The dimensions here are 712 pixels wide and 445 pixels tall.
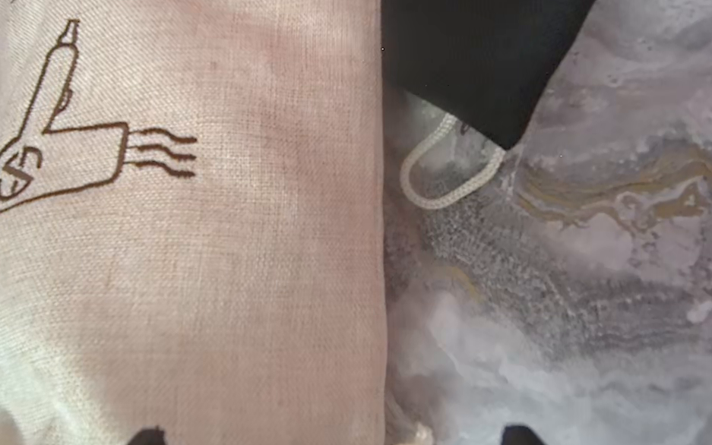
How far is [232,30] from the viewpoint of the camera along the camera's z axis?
15.8 centimetres

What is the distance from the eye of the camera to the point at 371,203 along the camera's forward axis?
0.156m

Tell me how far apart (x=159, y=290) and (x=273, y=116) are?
0.183 ft

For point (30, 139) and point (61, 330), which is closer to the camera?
point (61, 330)

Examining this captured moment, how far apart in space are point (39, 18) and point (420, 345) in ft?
0.554

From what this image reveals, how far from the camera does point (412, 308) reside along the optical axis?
0.185 metres

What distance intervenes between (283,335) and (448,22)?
3.92 inches

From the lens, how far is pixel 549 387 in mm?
167

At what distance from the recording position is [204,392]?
128 mm

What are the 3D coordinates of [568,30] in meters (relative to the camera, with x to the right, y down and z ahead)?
(0.057, -0.049, 0.139)

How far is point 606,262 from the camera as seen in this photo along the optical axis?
163 millimetres

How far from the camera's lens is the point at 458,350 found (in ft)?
0.586

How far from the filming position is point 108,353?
0.412 ft

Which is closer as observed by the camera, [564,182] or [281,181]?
[281,181]

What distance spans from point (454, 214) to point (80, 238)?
11.8cm

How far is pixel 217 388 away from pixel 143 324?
2.4 centimetres

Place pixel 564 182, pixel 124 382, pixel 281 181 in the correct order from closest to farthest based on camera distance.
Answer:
pixel 124 382, pixel 281 181, pixel 564 182

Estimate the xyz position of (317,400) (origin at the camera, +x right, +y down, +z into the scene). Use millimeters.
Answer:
(-11, 43, 139)

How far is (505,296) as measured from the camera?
17.3 centimetres

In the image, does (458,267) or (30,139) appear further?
(458,267)

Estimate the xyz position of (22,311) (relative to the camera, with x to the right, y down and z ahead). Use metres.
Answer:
(-0.087, 0.021, 0.130)

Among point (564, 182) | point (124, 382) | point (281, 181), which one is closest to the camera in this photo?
point (124, 382)

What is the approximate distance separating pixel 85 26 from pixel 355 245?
111mm
